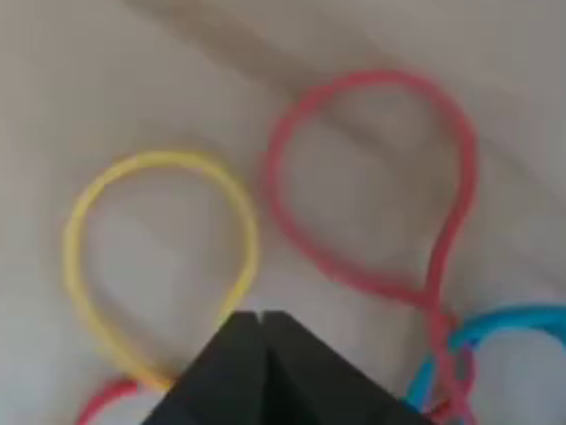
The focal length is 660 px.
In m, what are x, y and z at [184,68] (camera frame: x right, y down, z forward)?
(-0.016, -0.024, 0.107)

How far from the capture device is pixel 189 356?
4.93 inches

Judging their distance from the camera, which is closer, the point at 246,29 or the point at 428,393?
the point at 246,29

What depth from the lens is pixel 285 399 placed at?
0.09 metres

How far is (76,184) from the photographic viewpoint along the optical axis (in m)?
0.11

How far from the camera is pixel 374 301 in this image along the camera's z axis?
0.12 m

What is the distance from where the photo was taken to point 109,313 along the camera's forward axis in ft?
0.40

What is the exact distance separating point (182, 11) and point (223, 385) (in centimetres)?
6.1

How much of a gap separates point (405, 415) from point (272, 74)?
0.06 m

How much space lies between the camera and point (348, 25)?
108 mm

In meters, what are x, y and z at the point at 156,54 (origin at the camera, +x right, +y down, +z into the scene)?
(-0.021, -0.026, 0.106)

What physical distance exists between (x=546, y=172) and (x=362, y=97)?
35 millimetres

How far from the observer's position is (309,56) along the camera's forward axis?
109 mm

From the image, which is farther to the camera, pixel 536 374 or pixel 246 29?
pixel 536 374

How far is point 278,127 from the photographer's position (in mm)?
111

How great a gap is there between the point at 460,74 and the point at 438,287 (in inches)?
1.47

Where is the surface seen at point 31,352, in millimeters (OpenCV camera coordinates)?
(-49, 27, 123)

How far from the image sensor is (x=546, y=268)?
0.410 feet

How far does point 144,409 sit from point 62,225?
0.135 ft

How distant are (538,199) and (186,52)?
6.5 cm

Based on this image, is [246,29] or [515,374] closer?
[246,29]
